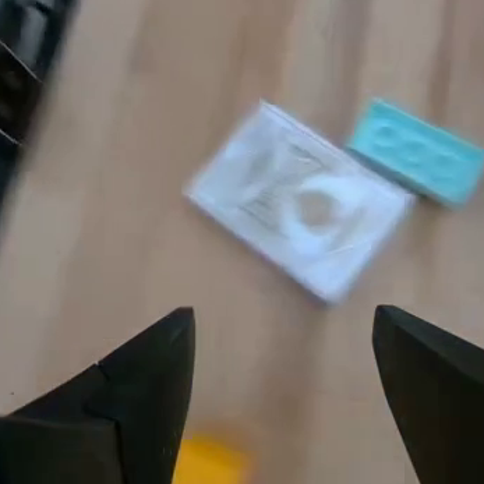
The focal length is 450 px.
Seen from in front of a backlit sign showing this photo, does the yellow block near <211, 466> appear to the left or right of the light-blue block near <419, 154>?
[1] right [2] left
[2]
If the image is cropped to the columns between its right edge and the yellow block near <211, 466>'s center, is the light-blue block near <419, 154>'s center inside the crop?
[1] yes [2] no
[1]
